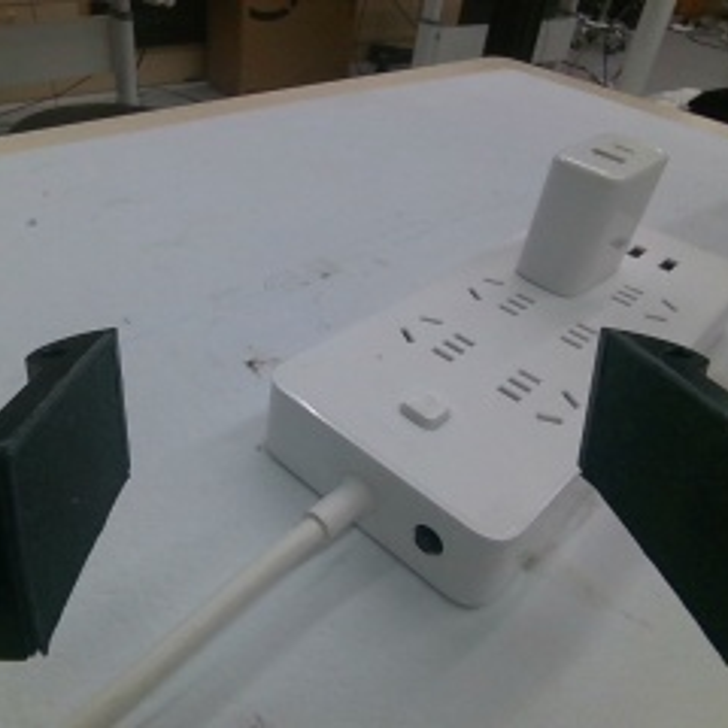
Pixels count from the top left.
[request] How far does the white charger seen at 602,174 extend at its longest? Measure in centimeters. Return JSON.
[reply] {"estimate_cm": 6.1}
[request] What's the camera depth reading for the white charger seen at 602,174? Measure in centimeters. Return JSON.
[reply] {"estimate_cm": 22.6}
